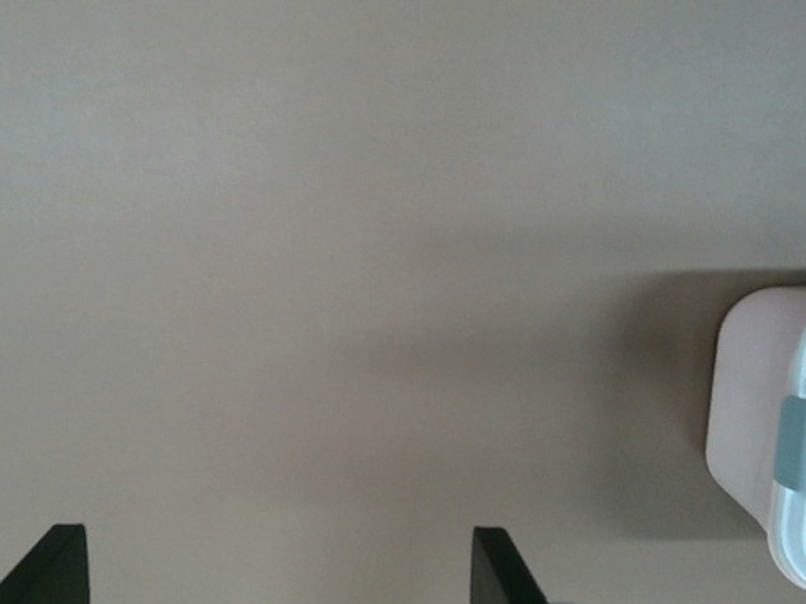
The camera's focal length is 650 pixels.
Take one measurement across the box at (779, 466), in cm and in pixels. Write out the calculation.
Physical size ≈ 21.1 cm
Endpoints: (779, 288), (779, 566)
Size in pixels = 566 - 288 = 278 px
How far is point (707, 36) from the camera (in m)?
0.527
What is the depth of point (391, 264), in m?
0.564
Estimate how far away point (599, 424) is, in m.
0.592
